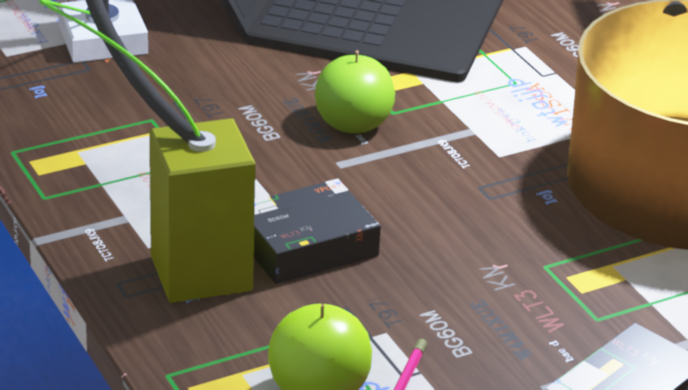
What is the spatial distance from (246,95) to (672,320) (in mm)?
443

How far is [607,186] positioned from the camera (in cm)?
161.1

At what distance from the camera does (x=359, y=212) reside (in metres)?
1.575

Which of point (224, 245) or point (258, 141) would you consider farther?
point (258, 141)

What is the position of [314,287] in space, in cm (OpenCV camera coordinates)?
(-2.2, 6.9, 154.3)

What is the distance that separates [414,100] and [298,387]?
0.440 metres

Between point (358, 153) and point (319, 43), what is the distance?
161 millimetres

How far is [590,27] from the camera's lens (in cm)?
165.5

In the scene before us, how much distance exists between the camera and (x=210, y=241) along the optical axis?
4.909 feet

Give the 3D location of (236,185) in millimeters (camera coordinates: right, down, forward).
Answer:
(-77, -7, 1475)

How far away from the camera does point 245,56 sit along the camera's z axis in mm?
1820

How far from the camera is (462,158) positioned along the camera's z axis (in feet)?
5.571

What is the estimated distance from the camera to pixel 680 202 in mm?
1580

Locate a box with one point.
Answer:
[312,231]

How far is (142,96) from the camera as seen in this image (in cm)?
148.1

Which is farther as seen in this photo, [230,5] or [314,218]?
[230,5]

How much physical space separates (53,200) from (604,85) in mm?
465

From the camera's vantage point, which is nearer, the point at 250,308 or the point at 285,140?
the point at 250,308
